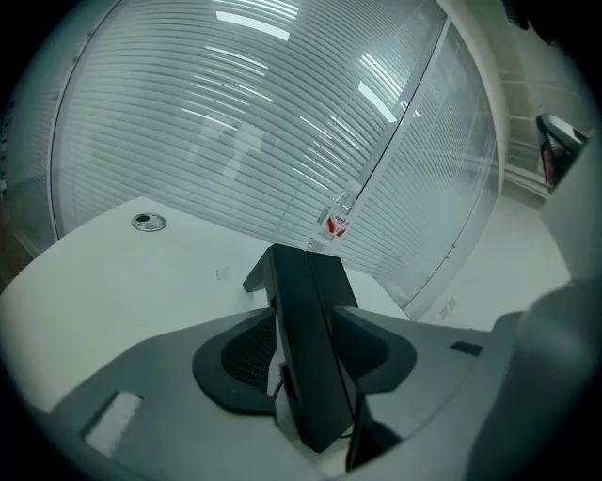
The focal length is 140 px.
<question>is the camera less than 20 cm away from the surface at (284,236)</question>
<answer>Nope</answer>
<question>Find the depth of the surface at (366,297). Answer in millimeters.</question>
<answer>394 mm</answer>
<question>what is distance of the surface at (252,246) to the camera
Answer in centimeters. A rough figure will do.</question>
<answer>33 cm</answer>
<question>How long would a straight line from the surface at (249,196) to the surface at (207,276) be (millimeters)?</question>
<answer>217 mm</answer>
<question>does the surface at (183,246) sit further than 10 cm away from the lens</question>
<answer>Yep</answer>
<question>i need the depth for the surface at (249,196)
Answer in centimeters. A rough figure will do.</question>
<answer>34 cm</answer>
